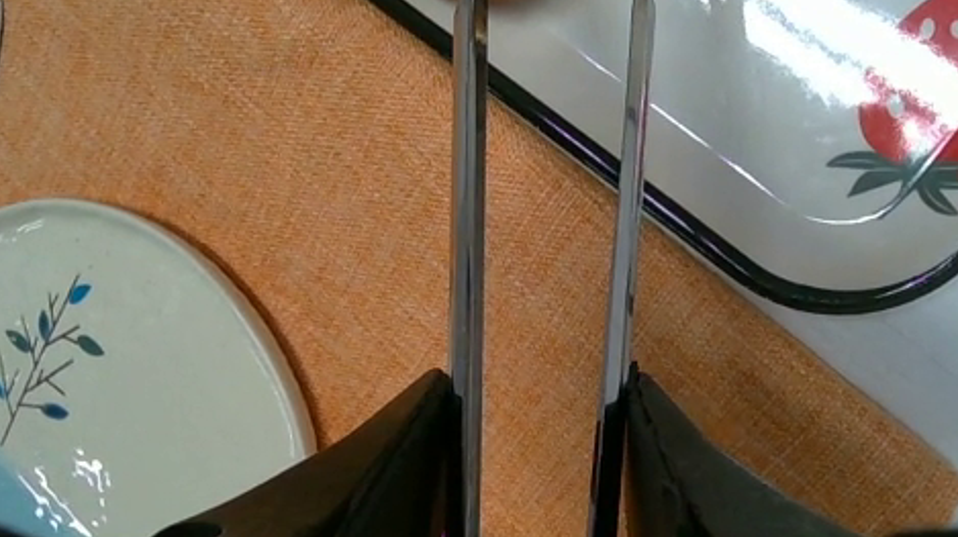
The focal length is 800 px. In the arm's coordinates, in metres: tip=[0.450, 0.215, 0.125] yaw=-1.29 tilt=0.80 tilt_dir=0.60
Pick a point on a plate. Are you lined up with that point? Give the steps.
Plate: at (879, 74)
Spot straight below the gripper: (643, 317)
Offset right in the image ≈ 0.061 m
Offset up in the image ≈ 0.068 m
Image right, in the arm's axes = (cos(yaw), sin(yaw)) = (cos(-1.29), sin(-1.29)) = (0.277, -0.961)
Image up, in the arm's axes = (-sin(yaw), cos(yaw)) = (0.961, 0.277)
Move = offset right × image right + offset up × image up = 0.061 × (0.277, -0.961) + 0.068 × (0.961, 0.277) = (0.082, -0.040) m
Goal = tip + move = (0.450, 0.215) + (0.082, -0.040) = (0.532, 0.175) m
Distance to move = √(0.082² + (-0.040)²) = 0.091 m
Lined up (within 0.02 m)? 0.091 ≥ 0.02, so no
